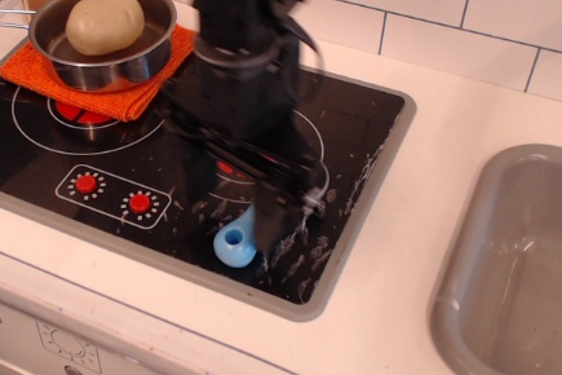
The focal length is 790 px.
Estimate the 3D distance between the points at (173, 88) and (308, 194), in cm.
9.4
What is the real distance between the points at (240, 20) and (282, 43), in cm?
3.4
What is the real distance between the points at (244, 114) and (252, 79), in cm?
1.8
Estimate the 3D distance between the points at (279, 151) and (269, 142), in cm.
0.9
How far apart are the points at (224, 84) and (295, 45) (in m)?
0.041
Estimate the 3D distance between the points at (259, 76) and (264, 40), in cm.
1.7
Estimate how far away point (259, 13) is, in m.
0.347
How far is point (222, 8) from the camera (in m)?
0.344
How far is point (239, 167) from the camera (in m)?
0.401
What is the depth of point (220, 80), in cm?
36.8
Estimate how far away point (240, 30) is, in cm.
34.6
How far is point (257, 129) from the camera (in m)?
0.384
